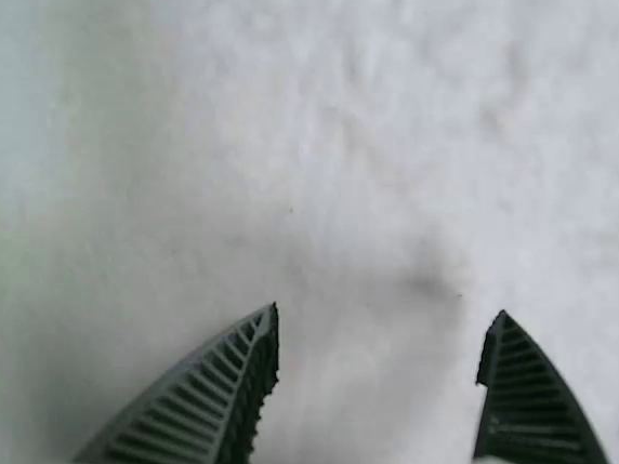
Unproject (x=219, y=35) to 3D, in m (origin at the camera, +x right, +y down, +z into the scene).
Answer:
(-0.027, -0.059, 0.146)

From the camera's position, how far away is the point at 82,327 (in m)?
0.16

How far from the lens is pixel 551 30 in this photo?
126mm

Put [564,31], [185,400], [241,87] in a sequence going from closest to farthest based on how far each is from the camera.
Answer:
1. [185,400]
2. [564,31]
3. [241,87]

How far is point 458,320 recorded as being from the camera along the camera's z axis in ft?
0.44

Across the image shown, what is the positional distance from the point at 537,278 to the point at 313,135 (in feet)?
0.24

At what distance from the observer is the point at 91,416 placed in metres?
0.16

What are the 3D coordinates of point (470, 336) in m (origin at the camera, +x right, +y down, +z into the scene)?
(0.043, 0.028, 0.133)

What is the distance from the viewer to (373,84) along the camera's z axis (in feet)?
0.45

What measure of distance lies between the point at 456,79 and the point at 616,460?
0.352 feet

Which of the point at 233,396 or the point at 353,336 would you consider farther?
the point at 353,336

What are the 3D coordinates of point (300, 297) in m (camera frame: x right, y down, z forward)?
(-0.003, 0.019, 0.143)

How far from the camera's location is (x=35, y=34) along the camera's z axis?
160 millimetres

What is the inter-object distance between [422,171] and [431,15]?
42mm

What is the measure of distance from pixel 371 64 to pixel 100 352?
123mm

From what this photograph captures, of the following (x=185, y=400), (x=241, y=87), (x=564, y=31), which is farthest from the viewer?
(x=241, y=87)

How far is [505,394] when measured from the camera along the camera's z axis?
0.09 meters

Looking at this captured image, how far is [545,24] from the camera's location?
126 mm

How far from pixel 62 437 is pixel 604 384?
0.17m

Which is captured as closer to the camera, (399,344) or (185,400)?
(185,400)

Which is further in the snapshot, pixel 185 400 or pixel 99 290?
pixel 99 290

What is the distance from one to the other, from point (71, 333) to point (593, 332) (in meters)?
0.15

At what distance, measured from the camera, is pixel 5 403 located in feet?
0.55
